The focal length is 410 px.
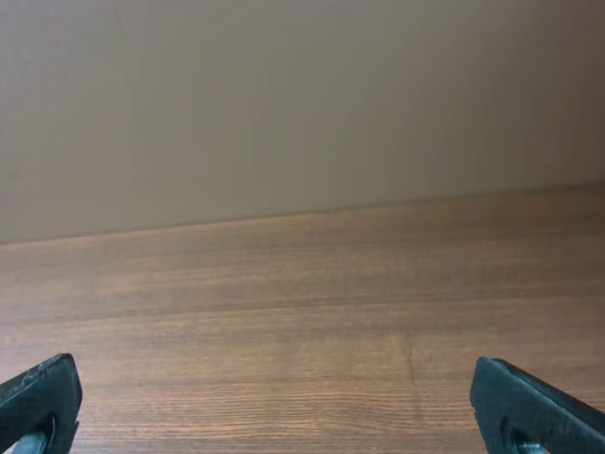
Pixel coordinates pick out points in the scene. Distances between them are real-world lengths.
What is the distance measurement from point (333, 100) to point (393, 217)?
0.595ft

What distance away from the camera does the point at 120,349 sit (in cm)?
39.2

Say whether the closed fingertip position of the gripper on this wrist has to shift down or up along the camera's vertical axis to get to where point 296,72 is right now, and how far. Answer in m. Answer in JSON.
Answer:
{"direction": "up", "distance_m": 0.230}

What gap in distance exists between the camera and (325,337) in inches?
14.86

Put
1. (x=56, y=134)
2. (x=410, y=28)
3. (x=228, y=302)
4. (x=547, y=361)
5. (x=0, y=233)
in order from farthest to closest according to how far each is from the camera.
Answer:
(x=0, y=233) → (x=56, y=134) → (x=410, y=28) → (x=228, y=302) → (x=547, y=361)

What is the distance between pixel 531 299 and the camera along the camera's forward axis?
0.393 m

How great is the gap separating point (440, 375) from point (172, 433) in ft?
0.692

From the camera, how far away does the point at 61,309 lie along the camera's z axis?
18.43 inches

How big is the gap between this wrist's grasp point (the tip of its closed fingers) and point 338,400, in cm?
24.2

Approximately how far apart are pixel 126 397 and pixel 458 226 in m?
0.427

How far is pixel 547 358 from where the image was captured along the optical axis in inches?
12.92

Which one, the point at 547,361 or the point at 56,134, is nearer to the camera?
the point at 547,361

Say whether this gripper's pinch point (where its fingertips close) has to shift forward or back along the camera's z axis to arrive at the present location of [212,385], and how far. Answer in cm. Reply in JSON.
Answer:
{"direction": "forward", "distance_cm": 24.5}

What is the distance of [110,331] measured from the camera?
0.421 meters

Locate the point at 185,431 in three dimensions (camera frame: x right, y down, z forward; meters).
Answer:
(-0.087, 0.153, 0.301)

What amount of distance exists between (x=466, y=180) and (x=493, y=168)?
0.038 m

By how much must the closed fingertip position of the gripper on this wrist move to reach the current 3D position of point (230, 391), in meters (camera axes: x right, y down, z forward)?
(-0.055, 0.100, 0.237)

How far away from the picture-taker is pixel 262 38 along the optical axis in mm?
495

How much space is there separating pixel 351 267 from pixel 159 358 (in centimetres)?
22.8

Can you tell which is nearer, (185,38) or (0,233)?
(185,38)

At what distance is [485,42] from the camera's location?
1.621 feet

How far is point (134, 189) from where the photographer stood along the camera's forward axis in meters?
0.604

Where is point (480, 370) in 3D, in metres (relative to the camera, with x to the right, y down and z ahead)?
(0.041, 0.033, 0.096)

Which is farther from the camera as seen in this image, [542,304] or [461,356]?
[542,304]

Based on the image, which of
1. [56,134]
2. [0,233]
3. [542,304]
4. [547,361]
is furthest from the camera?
[0,233]

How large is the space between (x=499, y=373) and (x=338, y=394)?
0.252m

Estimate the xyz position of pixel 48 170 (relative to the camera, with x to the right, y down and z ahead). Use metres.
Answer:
(-0.379, -0.084, 0.590)
